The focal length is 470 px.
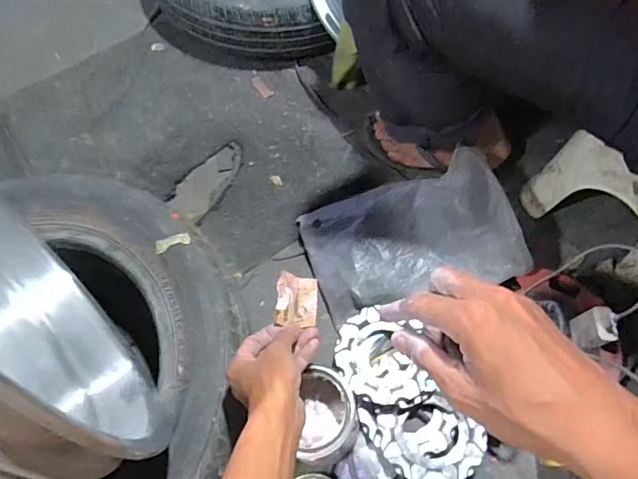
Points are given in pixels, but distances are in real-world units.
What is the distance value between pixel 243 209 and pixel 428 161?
325mm

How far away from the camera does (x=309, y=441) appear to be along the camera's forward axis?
576 mm

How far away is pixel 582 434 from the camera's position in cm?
23.7

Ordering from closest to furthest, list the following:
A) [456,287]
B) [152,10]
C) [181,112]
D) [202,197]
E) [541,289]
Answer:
1. [456,287]
2. [541,289]
3. [202,197]
4. [181,112]
5. [152,10]

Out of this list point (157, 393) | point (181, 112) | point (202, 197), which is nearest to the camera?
point (157, 393)

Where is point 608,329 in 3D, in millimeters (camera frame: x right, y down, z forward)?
(336, 104, 550)

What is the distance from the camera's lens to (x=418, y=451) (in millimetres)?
619

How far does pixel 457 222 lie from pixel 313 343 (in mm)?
286

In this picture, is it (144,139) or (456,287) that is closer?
(456,287)

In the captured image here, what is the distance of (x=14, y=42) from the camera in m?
1.015

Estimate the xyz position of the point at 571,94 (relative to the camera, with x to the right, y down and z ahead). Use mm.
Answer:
(263, -151, 494)

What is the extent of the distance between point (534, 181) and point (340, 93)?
1.266 ft

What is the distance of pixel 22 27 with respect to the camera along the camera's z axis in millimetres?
1040

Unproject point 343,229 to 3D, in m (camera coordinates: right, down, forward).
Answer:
(0.038, -0.015, 0.724)

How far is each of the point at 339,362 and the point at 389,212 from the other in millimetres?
233

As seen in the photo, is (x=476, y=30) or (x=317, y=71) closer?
(x=476, y=30)

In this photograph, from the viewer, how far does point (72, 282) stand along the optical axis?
614 mm

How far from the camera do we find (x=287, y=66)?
93.3 cm

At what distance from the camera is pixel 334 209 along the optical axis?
746 mm

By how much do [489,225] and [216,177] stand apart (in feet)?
1.521

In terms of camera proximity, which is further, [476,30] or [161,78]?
[161,78]

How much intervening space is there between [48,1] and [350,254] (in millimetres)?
943

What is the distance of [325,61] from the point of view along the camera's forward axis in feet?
3.043
